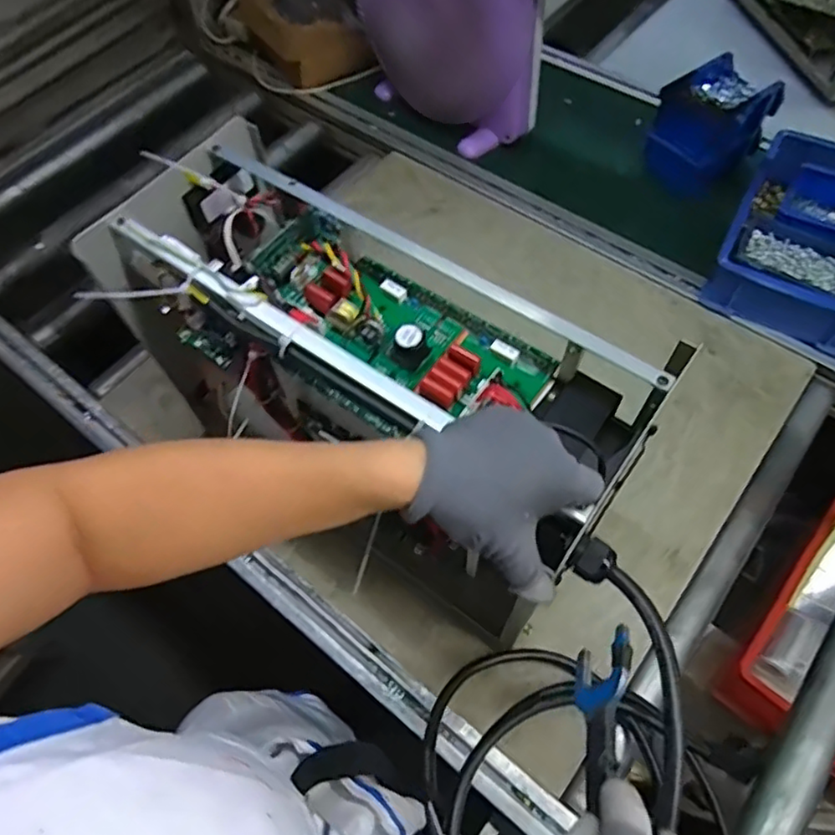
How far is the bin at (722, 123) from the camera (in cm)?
89.1
